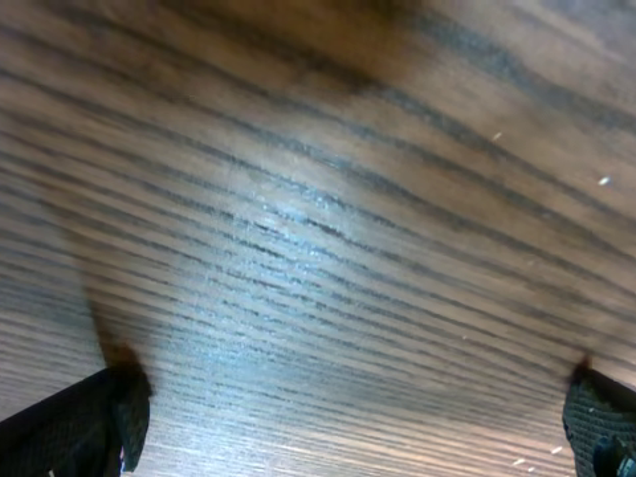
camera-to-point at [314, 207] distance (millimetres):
67
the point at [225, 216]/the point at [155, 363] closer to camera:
point at [225, 216]
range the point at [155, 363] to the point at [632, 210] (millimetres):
94
